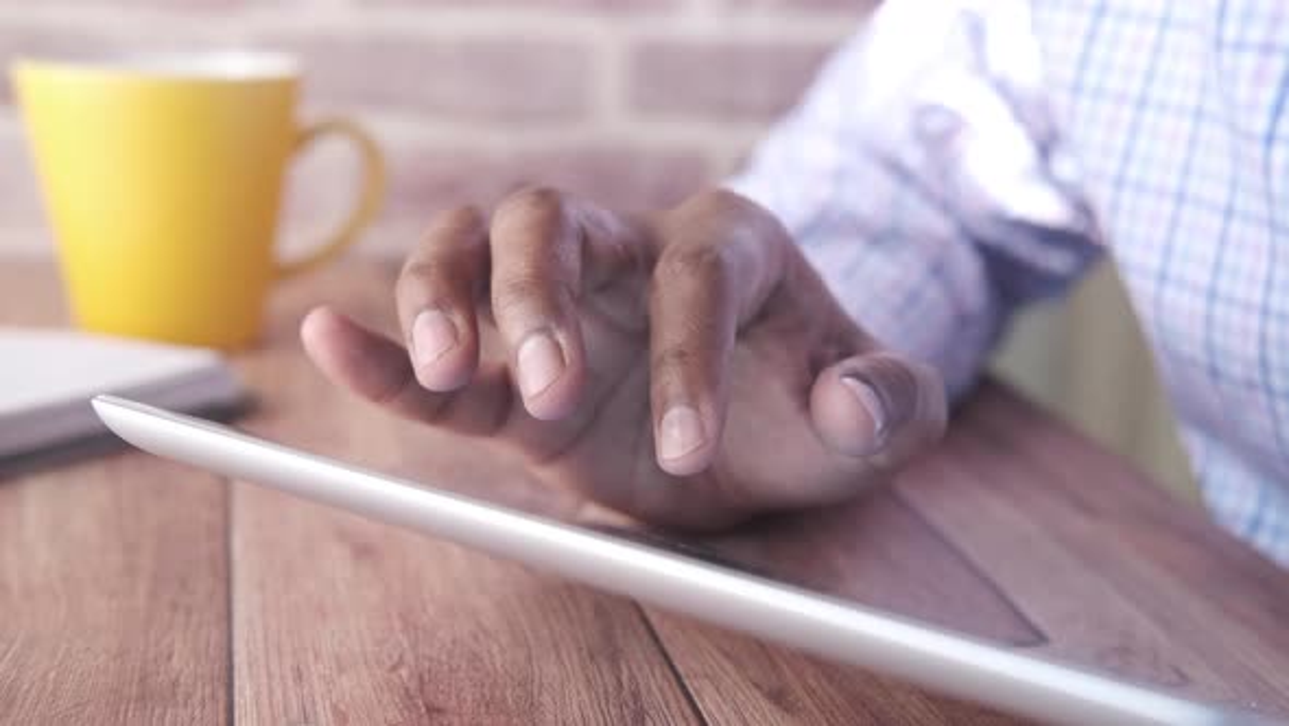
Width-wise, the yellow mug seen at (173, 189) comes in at 9.6 centimetres.
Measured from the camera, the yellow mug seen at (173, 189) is 63.7 centimetres away.
